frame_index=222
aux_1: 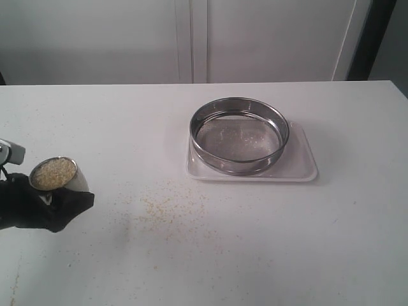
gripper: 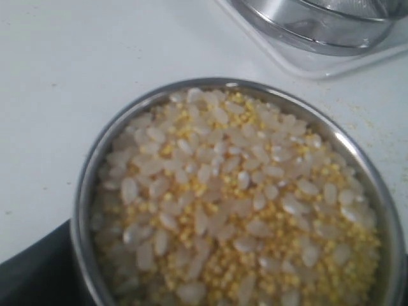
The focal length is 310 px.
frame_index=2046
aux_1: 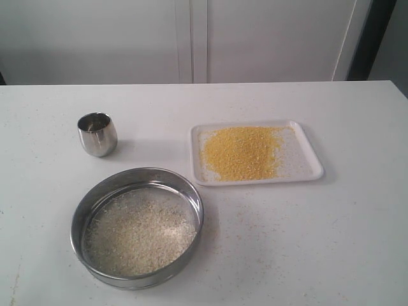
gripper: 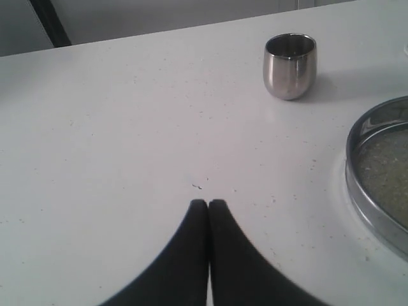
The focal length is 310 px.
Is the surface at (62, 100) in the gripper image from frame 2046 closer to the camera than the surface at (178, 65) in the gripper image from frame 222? No.
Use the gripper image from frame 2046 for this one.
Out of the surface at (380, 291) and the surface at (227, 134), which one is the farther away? The surface at (227, 134).
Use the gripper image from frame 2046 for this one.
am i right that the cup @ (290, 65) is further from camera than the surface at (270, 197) Yes.
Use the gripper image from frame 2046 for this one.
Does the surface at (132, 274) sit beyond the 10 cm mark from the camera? Yes.
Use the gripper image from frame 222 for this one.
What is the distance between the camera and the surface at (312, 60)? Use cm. 31.4 cm.
